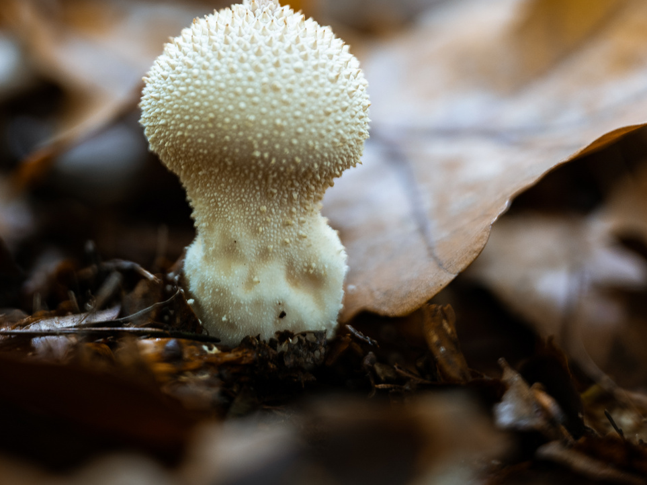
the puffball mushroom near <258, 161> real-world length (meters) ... 0.041
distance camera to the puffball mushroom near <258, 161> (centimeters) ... 13.2
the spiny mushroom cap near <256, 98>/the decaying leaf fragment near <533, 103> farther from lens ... decaying leaf fragment
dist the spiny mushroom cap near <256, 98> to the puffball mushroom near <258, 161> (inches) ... 0.3
